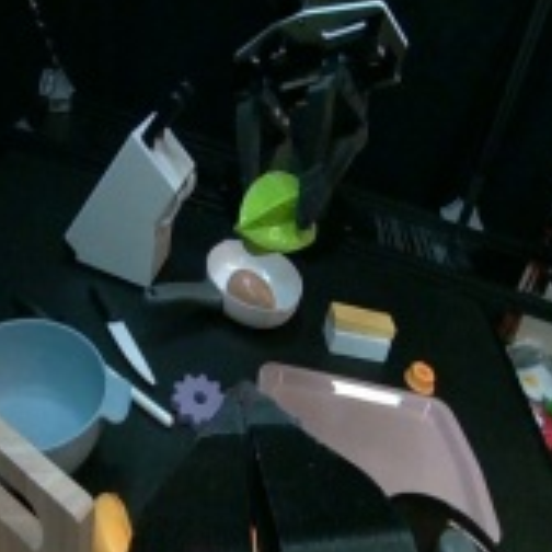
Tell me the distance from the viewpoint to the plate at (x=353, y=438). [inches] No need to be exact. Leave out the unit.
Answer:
21
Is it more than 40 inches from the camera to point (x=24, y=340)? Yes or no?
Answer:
no
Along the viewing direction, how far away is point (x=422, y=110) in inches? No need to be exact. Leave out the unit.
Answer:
37
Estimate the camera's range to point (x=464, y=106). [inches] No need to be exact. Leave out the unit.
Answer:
37
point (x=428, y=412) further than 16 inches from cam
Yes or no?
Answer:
yes
